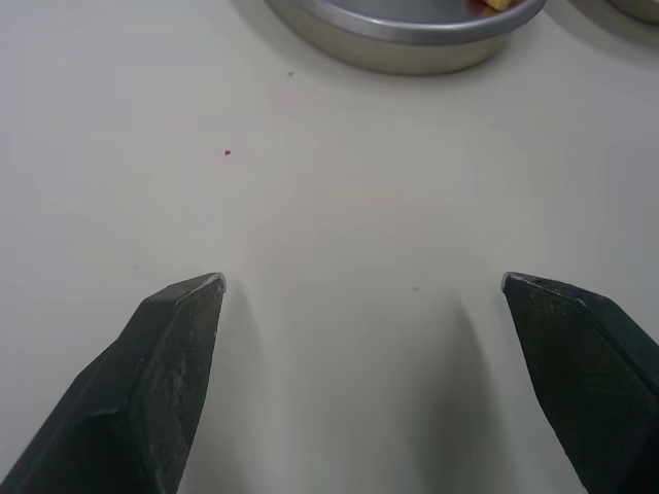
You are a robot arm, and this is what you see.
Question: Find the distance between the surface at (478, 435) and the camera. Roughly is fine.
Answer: 105 millimetres.

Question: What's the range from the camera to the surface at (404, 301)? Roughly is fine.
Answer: 118 millimetres.

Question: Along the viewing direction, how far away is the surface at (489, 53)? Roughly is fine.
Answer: 158 millimetres.

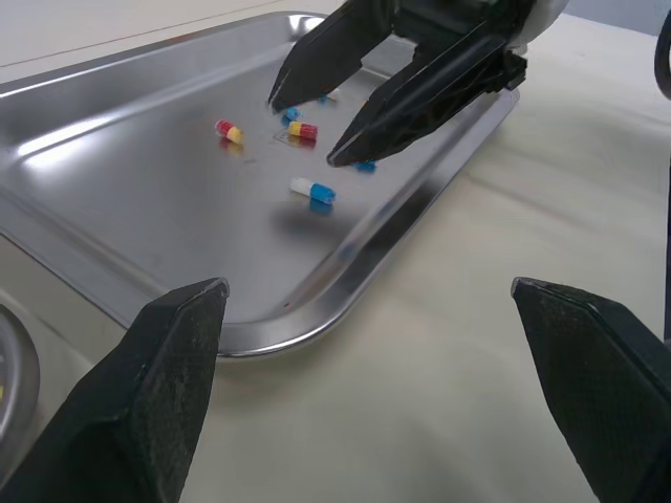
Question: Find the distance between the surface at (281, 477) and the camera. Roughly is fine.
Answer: 114 millimetres.

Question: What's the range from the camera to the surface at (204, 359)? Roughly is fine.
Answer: 85 millimetres.

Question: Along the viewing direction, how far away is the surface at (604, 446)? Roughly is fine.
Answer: 69 millimetres.

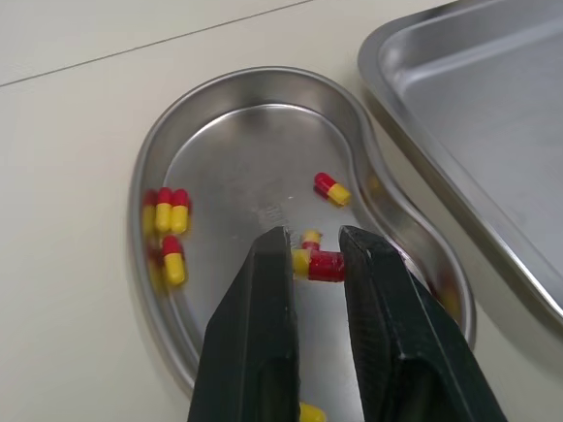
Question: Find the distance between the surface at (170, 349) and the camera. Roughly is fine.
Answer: 130 millimetres.

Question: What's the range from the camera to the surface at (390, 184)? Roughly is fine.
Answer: 161 millimetres.

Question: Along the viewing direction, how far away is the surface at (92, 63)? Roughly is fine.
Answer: 240 millimetres.

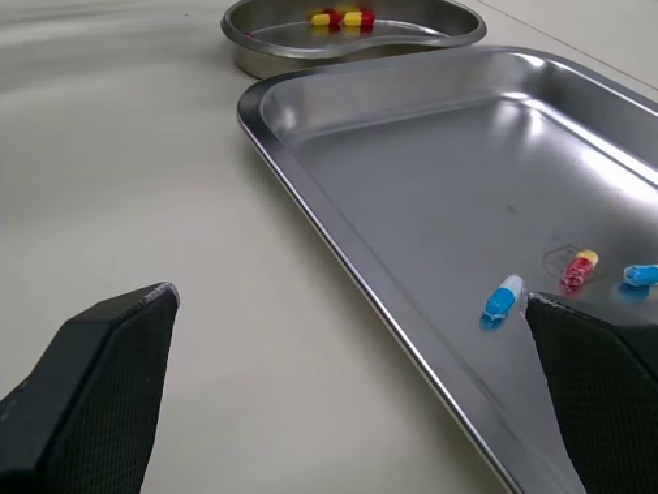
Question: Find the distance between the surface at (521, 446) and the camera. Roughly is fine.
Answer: 121 millimetres.

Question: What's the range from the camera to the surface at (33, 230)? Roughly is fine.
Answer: 201 millimetres.

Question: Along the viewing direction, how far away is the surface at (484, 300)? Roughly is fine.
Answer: 189 millimetres.

